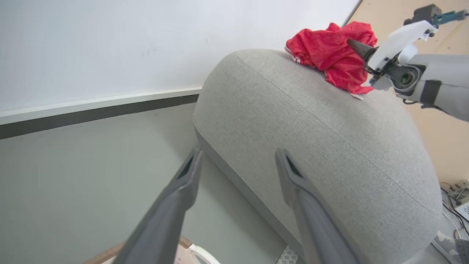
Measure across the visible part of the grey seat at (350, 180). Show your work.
True size ≈ 50.4 cm
Edge pixels: (236, 51), (415, 253)
Size in the image = √((415 − 236)² + (253 − 51)²) = 270 px
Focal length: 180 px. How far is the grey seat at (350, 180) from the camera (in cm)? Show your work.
Distance = focal length × true size / size in the image = 180 × 50.4 / 270 = 33.6 cm
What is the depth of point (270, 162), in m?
0.363
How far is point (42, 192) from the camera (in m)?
0.343
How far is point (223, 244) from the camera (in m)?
0.421
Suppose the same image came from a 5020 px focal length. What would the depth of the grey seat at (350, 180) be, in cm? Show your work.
Distance = focal length × true size / size in the image = 5020 × 50.4 / 270 = 937.1 cm
